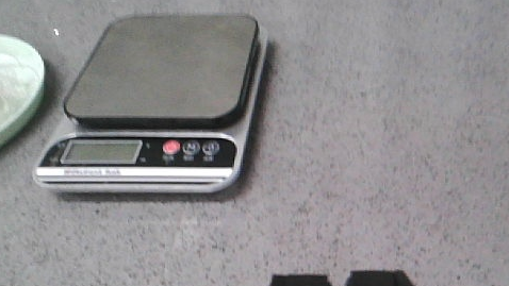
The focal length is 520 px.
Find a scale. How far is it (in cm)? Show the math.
Location: (161, 102)
Opposite edges: (65, 103), (255, 103)
Size in the image = 255 - 65 = 190 px
Real size ~ 14.2 cm
Depth = focal length * real size / size in the image = 520 * 14.2 / 190 = 38.9 cm
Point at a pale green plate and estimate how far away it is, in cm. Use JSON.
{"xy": [16, 65], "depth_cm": 47.2}
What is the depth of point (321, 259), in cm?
34.0
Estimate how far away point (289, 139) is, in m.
0.42
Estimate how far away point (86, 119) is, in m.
0.39
